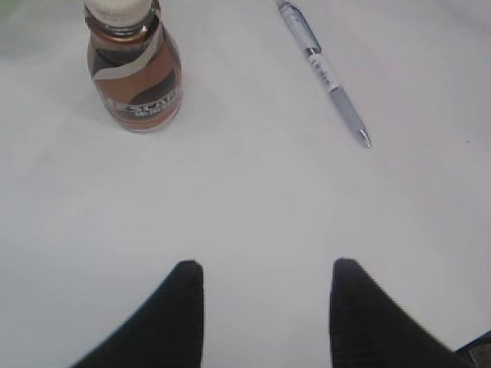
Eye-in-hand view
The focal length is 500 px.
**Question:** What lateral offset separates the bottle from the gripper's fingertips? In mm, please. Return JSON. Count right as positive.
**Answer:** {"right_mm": -72}

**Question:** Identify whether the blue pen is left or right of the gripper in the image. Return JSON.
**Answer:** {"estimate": "right"}

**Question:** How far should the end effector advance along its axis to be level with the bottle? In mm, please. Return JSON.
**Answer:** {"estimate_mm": 174}

